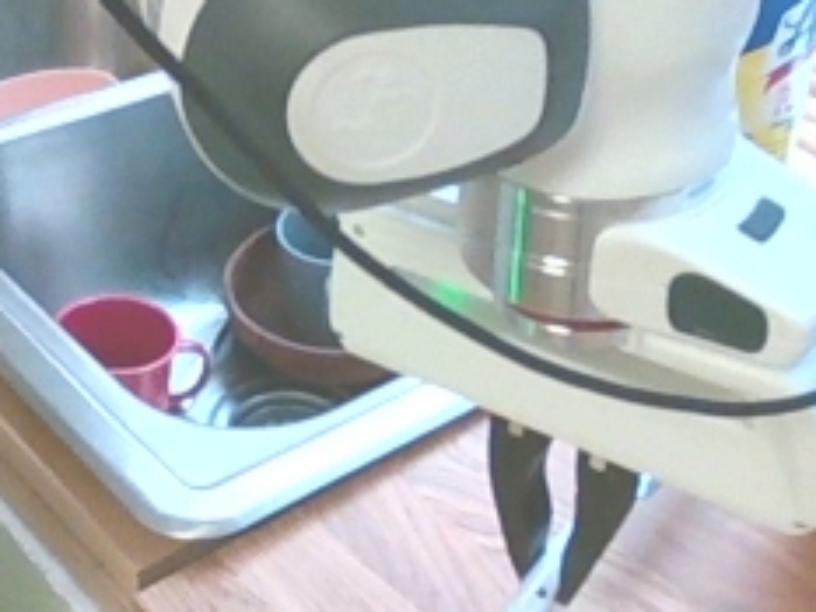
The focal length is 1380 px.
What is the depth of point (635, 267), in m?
0.41
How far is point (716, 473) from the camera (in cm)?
46.5
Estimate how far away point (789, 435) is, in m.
0.43
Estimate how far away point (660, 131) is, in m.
0.40
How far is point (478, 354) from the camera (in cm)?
50.7
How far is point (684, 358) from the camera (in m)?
0.43
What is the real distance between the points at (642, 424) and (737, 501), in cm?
4.0
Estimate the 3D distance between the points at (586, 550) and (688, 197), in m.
0.18
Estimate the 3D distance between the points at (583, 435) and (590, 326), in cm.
5.8
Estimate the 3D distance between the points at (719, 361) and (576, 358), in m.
0.06
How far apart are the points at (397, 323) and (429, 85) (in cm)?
18.2
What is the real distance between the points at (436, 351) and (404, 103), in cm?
17.9
